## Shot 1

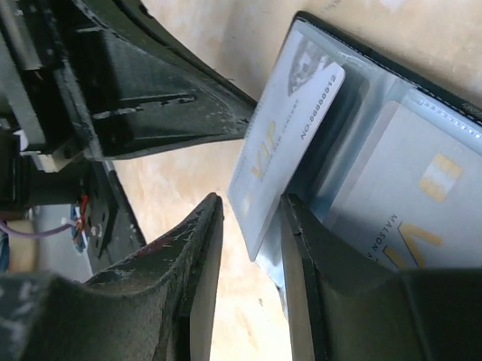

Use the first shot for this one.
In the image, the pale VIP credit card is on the right.
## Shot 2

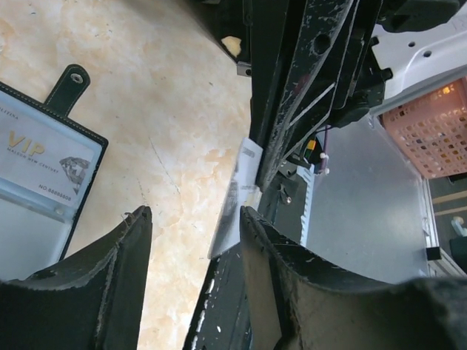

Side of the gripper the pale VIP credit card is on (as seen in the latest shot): left
